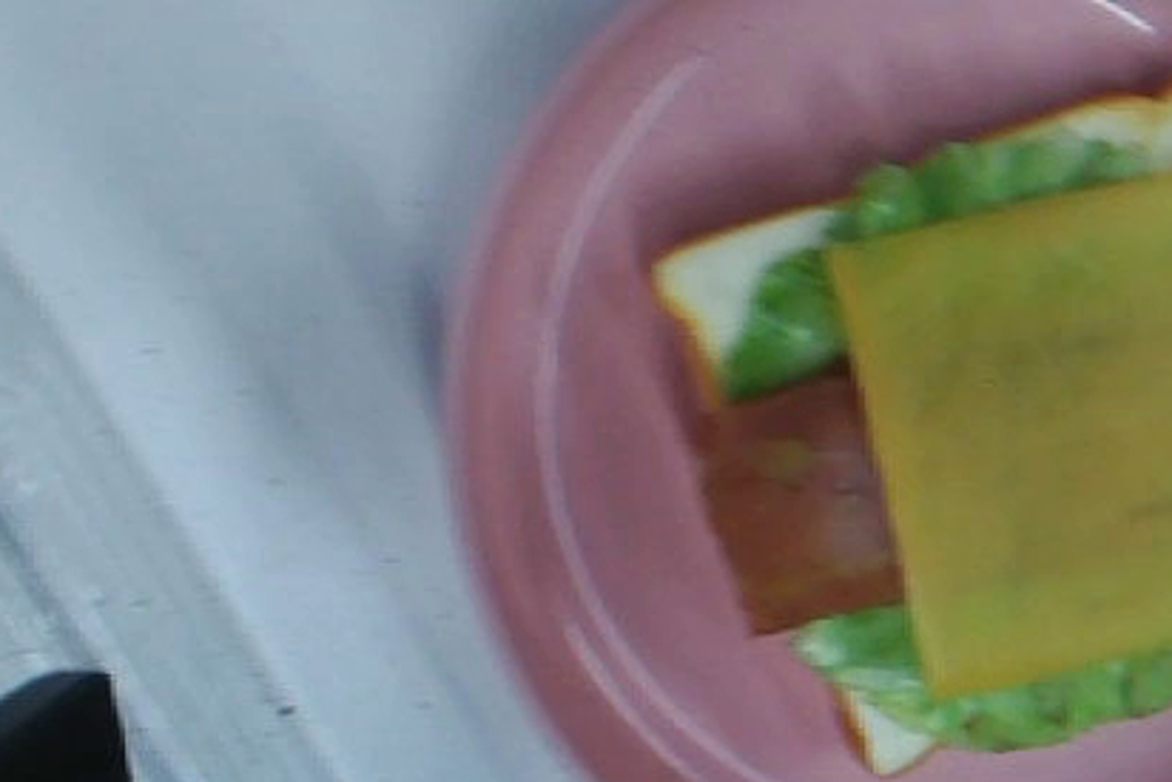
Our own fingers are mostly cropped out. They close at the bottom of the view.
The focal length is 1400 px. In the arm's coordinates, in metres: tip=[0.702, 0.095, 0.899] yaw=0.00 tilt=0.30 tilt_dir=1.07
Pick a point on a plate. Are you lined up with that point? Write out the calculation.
Plate: at (897, 15)
Where the gripper would land: (557, 470)
Error right in the image ~ 0.066 m
Error up in the image ~ 0.091 m
Image right, in the arm's axes = (cos(yaw), sin(yaw)) = (cos(0.00), sin(0.00)) = (1.000, 0.000)
Image up, in the arm's axes = (-sin(yaw), cos(yaw)) = (0.000, 1.000)
Move = error right * image right + error up * image up = 0.066 * (1.000, 0.000) + 0.091 * (0.000, 1.000) = (0.066, 0.091) m
New position = tip + move = (0.702, 0.095) + (0.066, 0.091) = (0.768, 0.186) m
Distance to move = sqrt(0.066**2 + 0.091**2) = 0.112 m
Lined up (within 0.02 m)? 0.112 >= 0.02, so no
